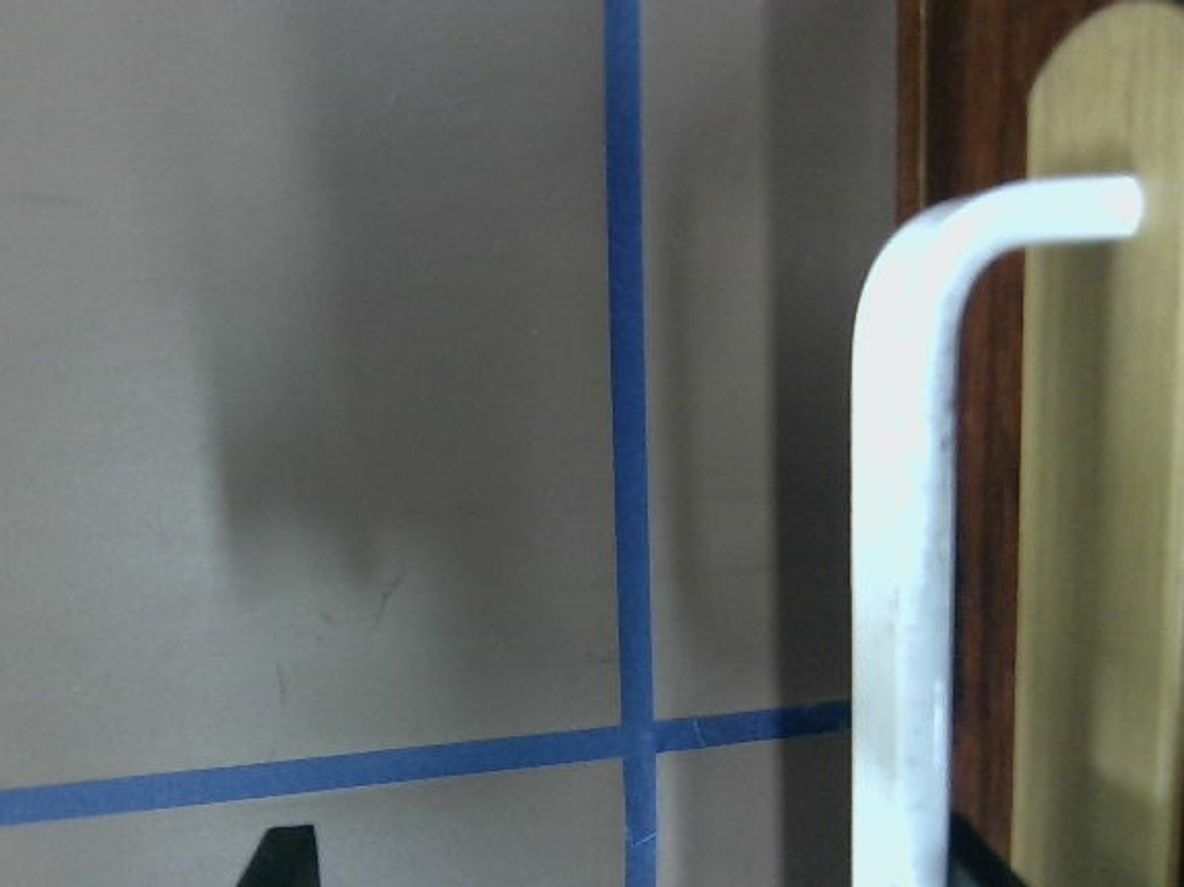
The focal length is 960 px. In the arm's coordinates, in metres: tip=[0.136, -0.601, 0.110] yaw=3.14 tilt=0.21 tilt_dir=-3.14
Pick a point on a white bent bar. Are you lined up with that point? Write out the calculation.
White bent bar: at (925, 269)
Where the gripper would land: (491, 660)
Offset right in the image: about 0.039 m
Offset up in the image: about 0.090 m
Image right, in the arm's axes = (cos(yaw), sin(yaw)) = (cos(3.14), sin(3.14)) = (-1.000, 0.002)
Image up, in the arm's axes = (-sin(yaw), cos(yaw)) = (-0.002, -1.000)
Move = offset right * image right + offset up * image up = 0.039 * (-1.000, 0.002) + 0.090 * (-0.002, -1.000) = (-0.039, -0.090) m
Target = tip + move = (0.136, -0.601) + (-0.039, -0.090) = (0.097, -0.691) m
Length of the move = sqrt((-0.039)^2 + (-0.090)^2) = 0.098 m
Lined up (within 0.02 m)? 0.098 >= 0.02, so no
